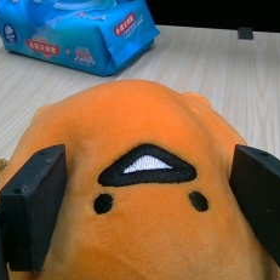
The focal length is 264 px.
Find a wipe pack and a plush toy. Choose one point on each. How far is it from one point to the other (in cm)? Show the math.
Wipe pack: at (75, 30), depth ~ 30.3 cm
Plush toy: at (148, 121), depth ~ 9.3 cm
Offset across the image ~ 14.1 cm
Depth offset = 30.3 - 9.3 = 21.0 cm
Straight-line distance = sqrt(offset across the image**2 + depth offset**2) = sqrt(14.1**2 + 21.0**2) = 25.3 cm
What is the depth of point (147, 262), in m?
0.07
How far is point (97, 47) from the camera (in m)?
0.30
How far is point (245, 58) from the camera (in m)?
0.35
